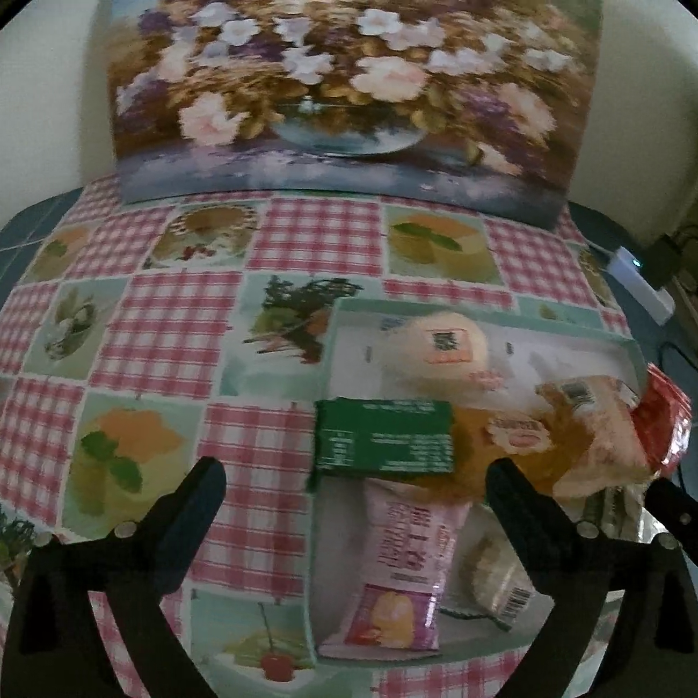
For the green packet, the width is 0.038 m.
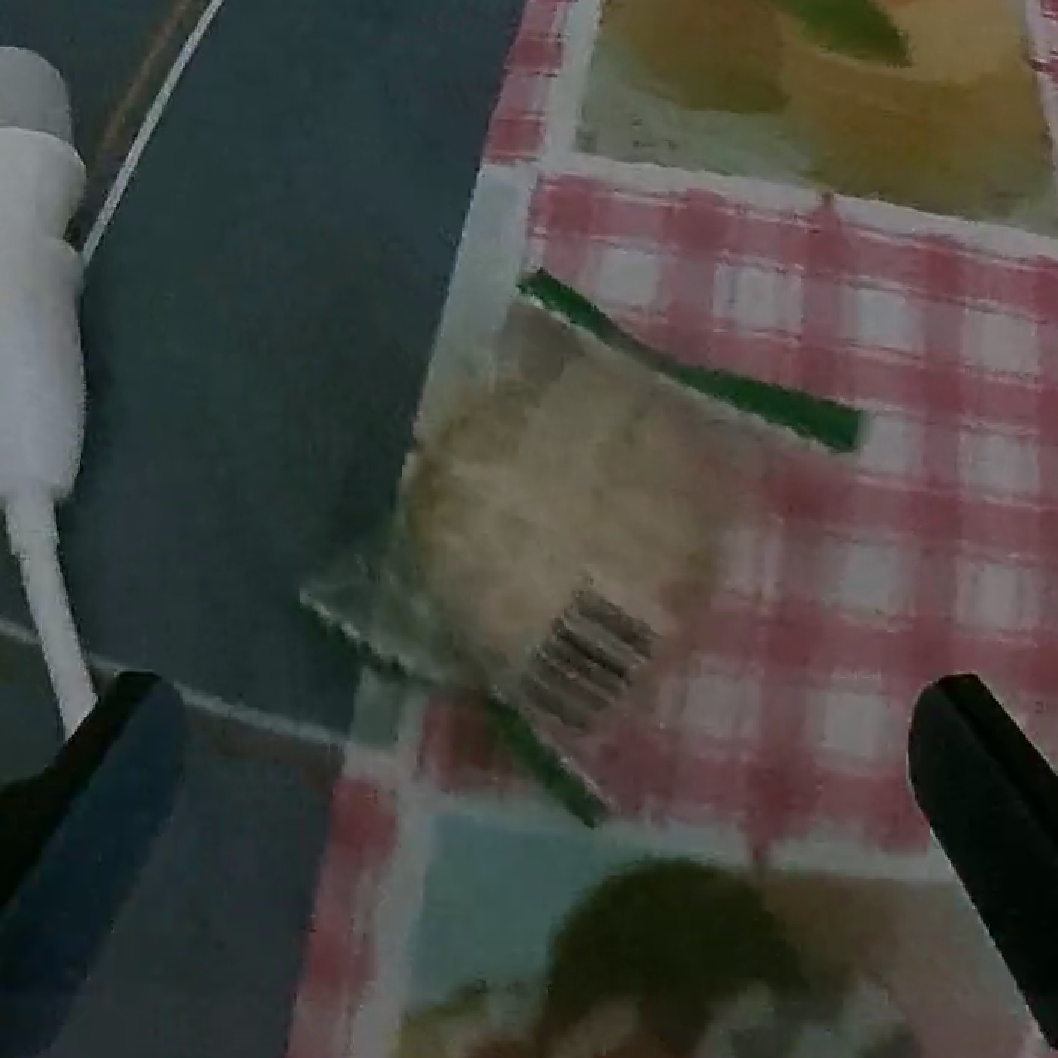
For the barcode, the width is 0.015 m.
